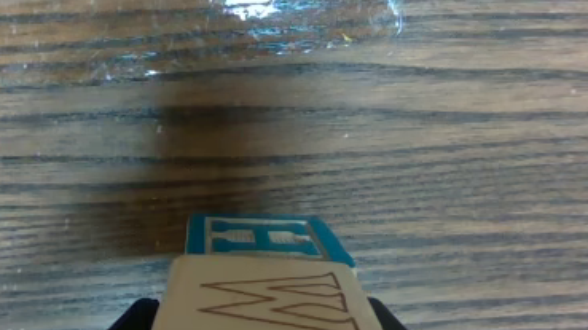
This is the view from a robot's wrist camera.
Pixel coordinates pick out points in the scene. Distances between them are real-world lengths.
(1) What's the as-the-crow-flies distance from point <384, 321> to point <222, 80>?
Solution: They're about 58 millimetres apart.
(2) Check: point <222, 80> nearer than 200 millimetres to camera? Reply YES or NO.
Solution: YES
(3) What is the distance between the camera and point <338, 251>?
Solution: Maybe 97 millimetres.
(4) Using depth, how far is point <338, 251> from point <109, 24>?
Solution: I get 65 millimetres.
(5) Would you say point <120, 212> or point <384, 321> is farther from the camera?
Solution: Point <120, 212> sits farther back.
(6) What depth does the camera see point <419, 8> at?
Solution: Its depth is about 114 millimetres.
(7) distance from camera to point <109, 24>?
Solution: Close to 104 millimetres.
